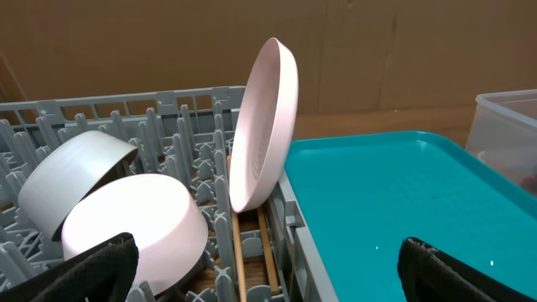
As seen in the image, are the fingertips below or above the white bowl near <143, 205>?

The fingertips appear below the white bowl near <143, 205> in the image.

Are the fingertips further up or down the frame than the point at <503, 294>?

In the frame, the fingertips appear further up.

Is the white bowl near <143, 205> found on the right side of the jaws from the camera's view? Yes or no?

No

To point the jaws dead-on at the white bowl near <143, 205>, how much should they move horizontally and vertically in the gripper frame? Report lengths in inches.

The gripper should go 4.1 in left and 2.6 in down.

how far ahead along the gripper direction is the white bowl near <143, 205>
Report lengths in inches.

I'd say 4.4 in.

